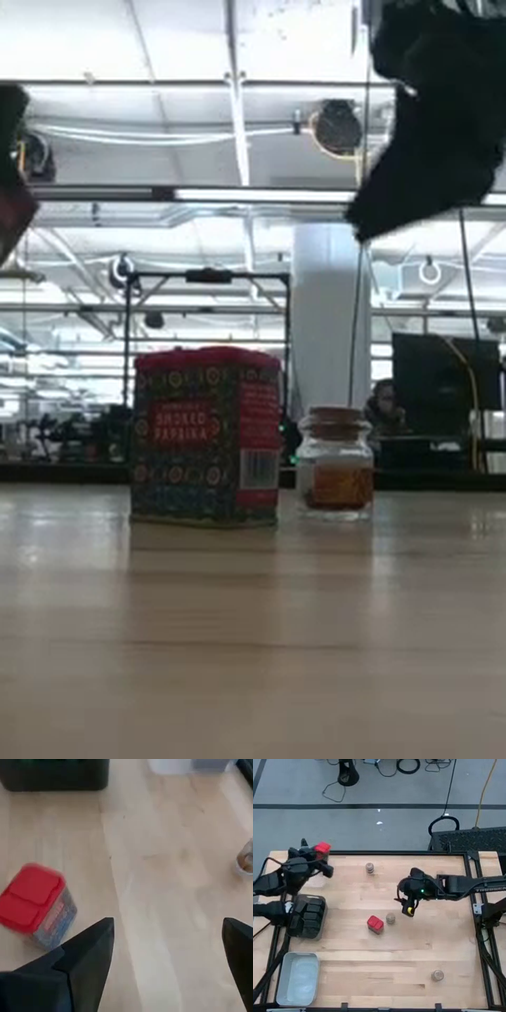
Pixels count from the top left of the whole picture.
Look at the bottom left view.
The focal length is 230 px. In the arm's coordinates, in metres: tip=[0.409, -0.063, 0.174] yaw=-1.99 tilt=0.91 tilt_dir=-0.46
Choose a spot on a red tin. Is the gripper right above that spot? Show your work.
Red tin: at (32, 905)
Going straight down, the gripper lands at: (148, 983)
Offset right in the picture ≈ -0.110 m
Offset up in the picture ≈ 0.051 m
Picture right, in the arm's axes = (cos(yaw), sin(yaw)) = (cos(-1.99), sin(-1.99)) = (-0.407, -0.913)
Picture up, in the arm's axes = (-sin(yaw), cos(yaw)) = (0.913, -0.407)
Move = offset right · picture right + offset up · picture up = -0.110 · (-0.407, -0.913) + 0.051 · (0.913, -0.407) = (0.091, 0.080) m
New position = tip + move = (0.409, -0.063) + (0.091, 0.080) = (0.500, 0.017) m
Length of the move = √(0.091² + 0.080²) = 0.121 m
Lined up (within 0.02 m)? 0.121 ≥ 0.02, so no
